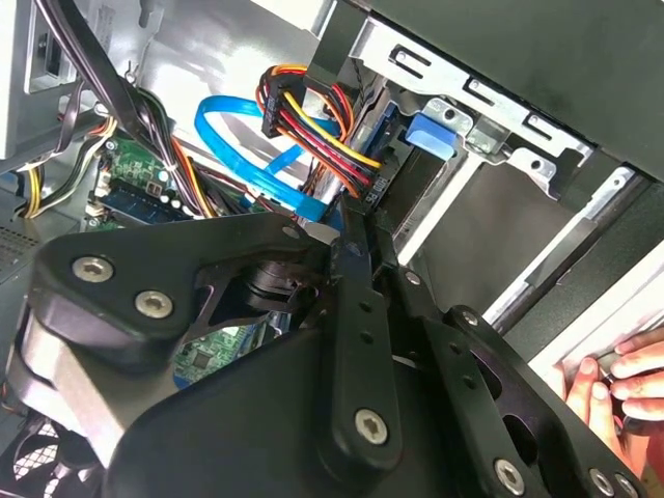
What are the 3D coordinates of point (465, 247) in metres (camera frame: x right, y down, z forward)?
(0.082, 0.001, 0.251)

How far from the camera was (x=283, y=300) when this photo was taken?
116 millimetres

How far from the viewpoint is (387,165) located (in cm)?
15.0

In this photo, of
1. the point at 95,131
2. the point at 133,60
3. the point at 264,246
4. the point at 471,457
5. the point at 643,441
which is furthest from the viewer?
the point at 643,441

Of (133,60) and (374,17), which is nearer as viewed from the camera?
(374,17)

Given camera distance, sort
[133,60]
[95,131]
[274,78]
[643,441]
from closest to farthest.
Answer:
[274,78] < [133,60] < [95,131] < [643,441]

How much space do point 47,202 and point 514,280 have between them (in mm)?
336

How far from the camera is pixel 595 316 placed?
371 mm

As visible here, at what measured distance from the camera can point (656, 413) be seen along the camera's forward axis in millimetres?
340

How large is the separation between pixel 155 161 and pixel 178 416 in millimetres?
283

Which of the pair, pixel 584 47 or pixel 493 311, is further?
pixel 493 311

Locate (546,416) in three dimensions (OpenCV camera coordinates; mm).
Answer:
(50, 40, 95)

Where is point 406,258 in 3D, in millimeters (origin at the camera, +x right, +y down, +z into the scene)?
(31, 5, 170)

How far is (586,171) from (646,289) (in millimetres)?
300

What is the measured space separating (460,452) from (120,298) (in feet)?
0.21

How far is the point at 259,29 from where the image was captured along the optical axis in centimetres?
27.2

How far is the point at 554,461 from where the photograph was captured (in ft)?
0.28

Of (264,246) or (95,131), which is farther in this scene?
(95,131)

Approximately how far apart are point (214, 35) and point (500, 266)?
0.23m

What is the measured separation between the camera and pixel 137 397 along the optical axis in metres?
0.07

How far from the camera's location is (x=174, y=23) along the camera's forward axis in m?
0.27

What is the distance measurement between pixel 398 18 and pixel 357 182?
0.06 metres

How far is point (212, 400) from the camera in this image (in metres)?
0.07
